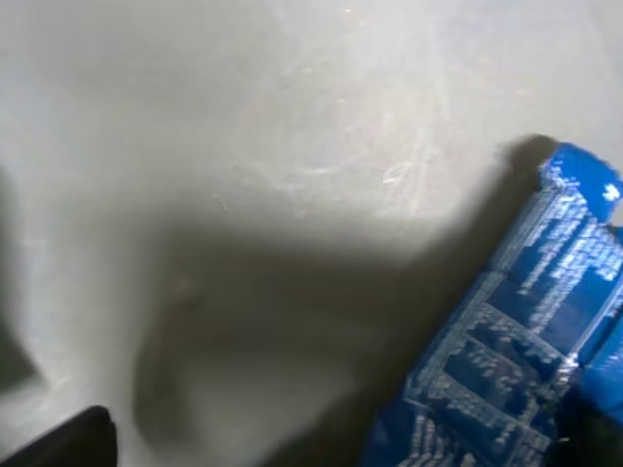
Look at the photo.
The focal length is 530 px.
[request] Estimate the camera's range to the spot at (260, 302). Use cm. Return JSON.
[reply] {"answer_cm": 10.9}
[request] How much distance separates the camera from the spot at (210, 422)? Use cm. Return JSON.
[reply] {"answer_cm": 11.1}
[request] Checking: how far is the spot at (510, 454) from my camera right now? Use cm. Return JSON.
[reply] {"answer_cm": 8.0}
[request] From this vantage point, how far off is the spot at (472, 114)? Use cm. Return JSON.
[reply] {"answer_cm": 10.7}
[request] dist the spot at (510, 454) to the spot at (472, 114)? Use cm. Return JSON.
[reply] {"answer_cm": 6.5}
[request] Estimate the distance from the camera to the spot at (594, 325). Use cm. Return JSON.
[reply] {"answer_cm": 8.1}
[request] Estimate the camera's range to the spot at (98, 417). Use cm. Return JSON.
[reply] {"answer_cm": 9.1}
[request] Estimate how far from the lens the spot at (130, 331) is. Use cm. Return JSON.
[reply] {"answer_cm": 10.7}
